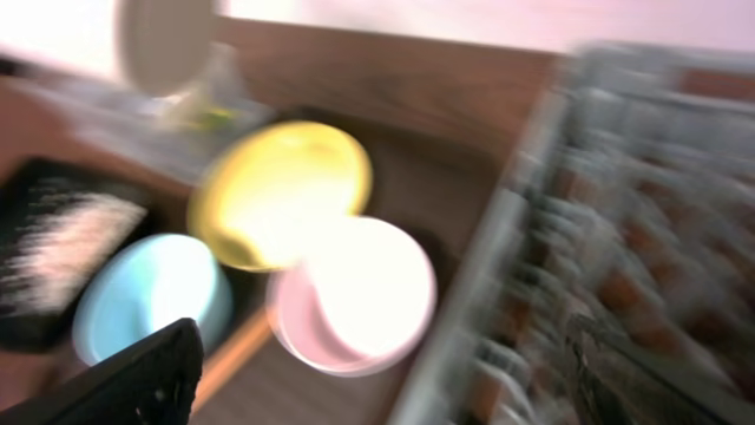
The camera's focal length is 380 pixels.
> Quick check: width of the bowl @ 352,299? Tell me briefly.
I'd estimate 0.118 metres.
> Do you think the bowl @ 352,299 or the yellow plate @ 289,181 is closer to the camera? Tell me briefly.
The bowl.
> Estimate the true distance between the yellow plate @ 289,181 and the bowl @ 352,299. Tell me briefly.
About 0.167 metres.
